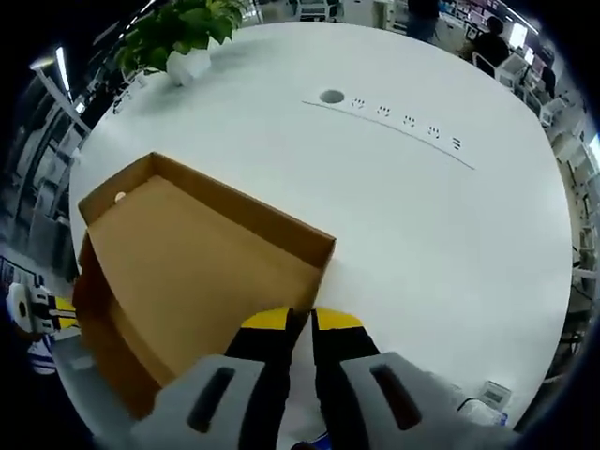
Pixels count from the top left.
Which sits in front relative to the camera, point (x=179, y=87) or point (x=217, y=273)? -> point (x=217, y=273)
Which sits in front relative to the camera, point (x=178, y=309) or point (x=187, y=82)? -> point (x=178, y=309)
Which sits in front relative to the camera, point (x=230, y=335) or point (x=142, y=230)? -> point (x=230, y=335)
How far is point (x=187, y=82) from point (x=217, y=273)? -> 57.5 centimetres
What's the depth to point (x=381, y=289)? -> 17.3 centimetres
How far apart are point (x=381, y=289) and point (x=230, y=335) in real space, point to point? -> 14.4 centimetres
Find the real distance, not the image one, between point (x=178, y=309) and point (x=142, y=230). -> 12.5 centimetres
